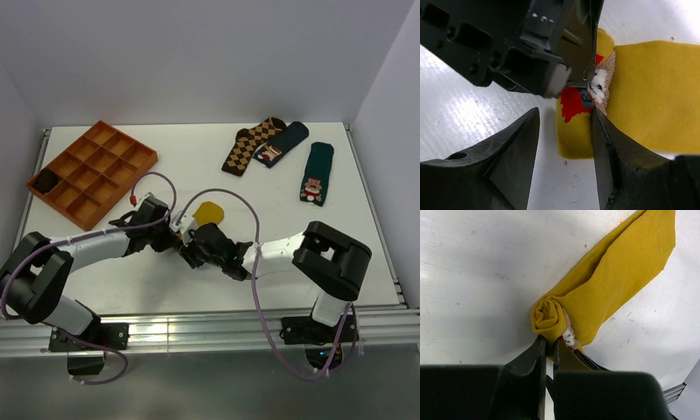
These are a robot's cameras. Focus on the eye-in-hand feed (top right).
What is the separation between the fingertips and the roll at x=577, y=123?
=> Distance is 10mm.
